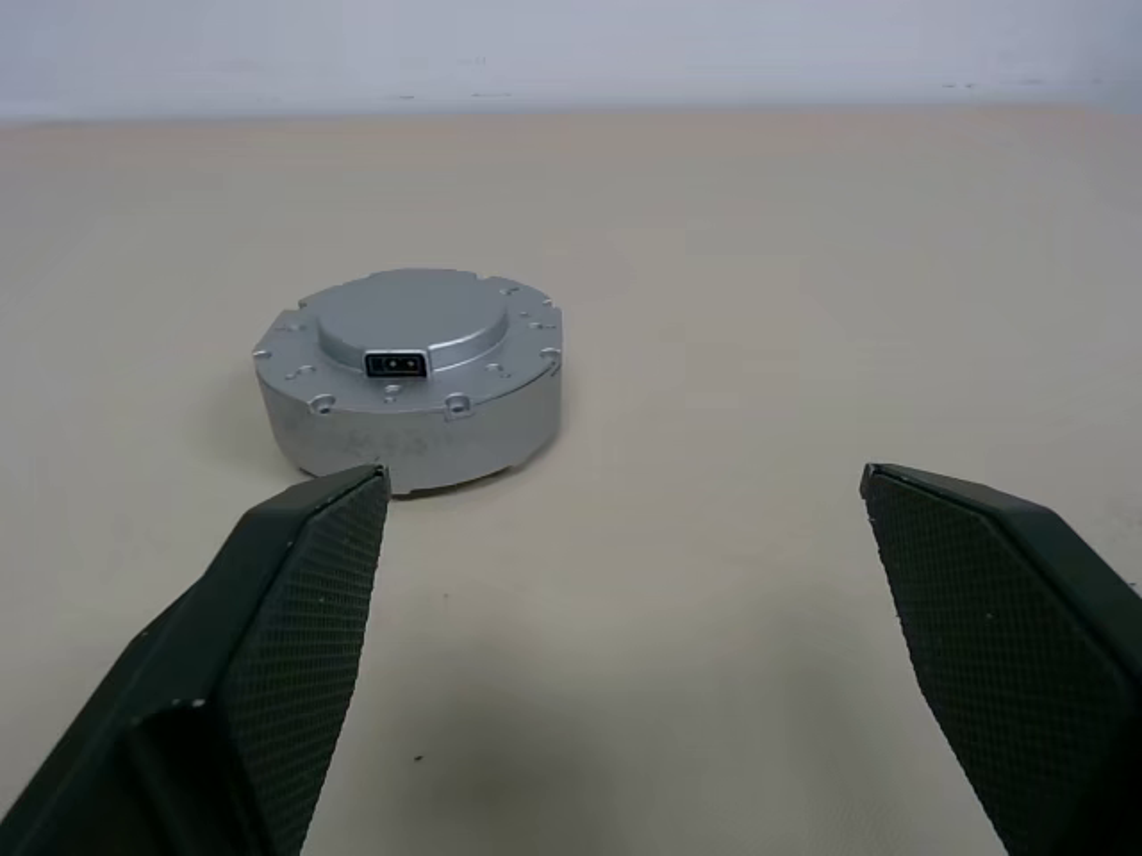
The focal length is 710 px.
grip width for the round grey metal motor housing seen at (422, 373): 83 mm
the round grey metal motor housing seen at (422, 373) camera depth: 191 mm
